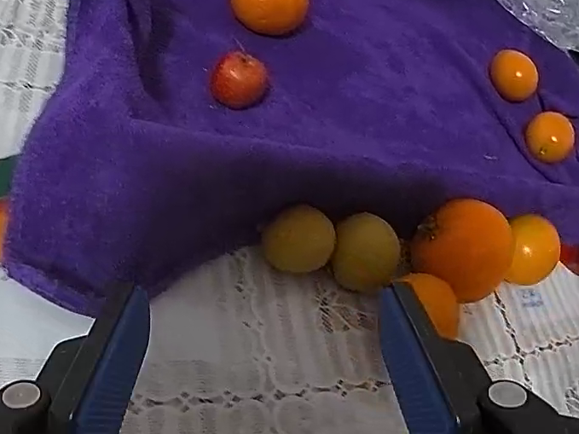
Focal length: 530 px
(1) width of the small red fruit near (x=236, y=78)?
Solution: 2.4 centimetres
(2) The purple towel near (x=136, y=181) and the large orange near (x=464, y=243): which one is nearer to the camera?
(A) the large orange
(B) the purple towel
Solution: B
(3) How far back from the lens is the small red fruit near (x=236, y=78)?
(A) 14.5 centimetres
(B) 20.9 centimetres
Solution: B
